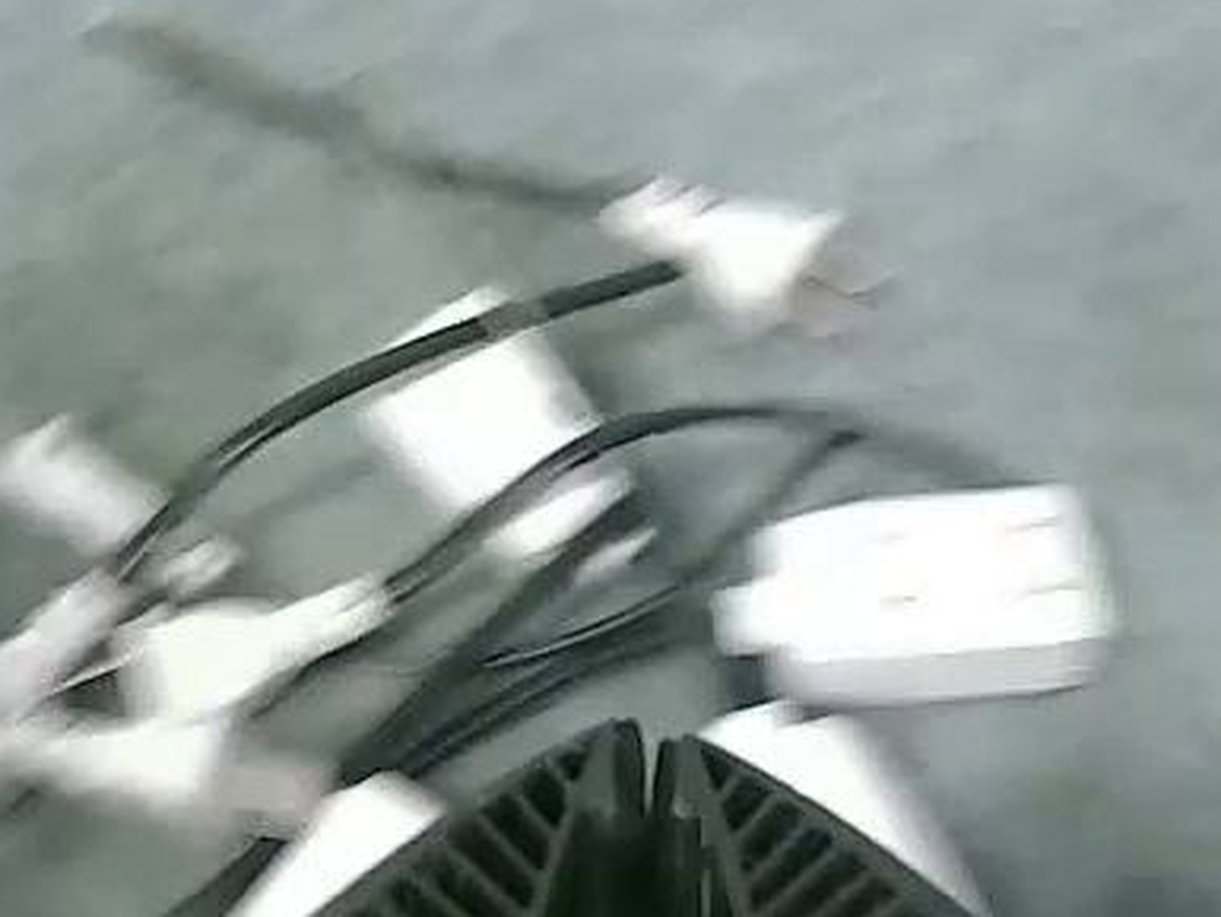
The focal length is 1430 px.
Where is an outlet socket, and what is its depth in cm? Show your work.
Pixel: (924, 591)
Edges: (713, 614), (1112, 584)
Size in the image = sqrt((1112 - 713)^2 + (614 - 584)^2) = 400 px
True size ≈ 6.9 cm
Distance = focal length * true size / size in the image = 1430 * 6.9 / 400 = 24.7 cm
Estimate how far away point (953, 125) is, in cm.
30.0
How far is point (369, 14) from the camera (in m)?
0.32
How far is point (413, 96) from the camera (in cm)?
30.5
